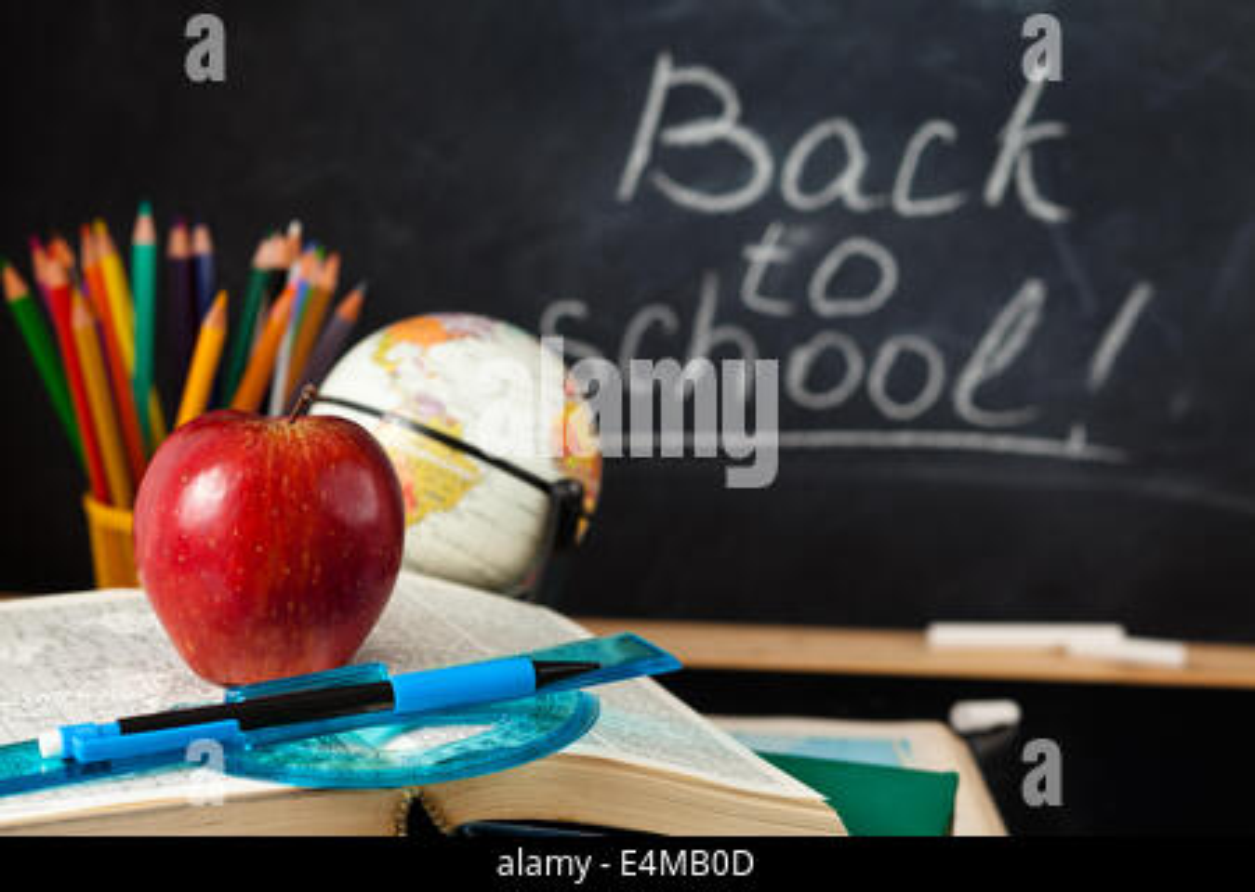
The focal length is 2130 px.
which farther the orange pencil at 112,358 or the red apple:
The orange pencil
the blue pen distance from lens:
54.1 centimeters
far object the globe stand vs point 999,124:
Point 999,124
distance camera to the globe:
69.7 centimeters
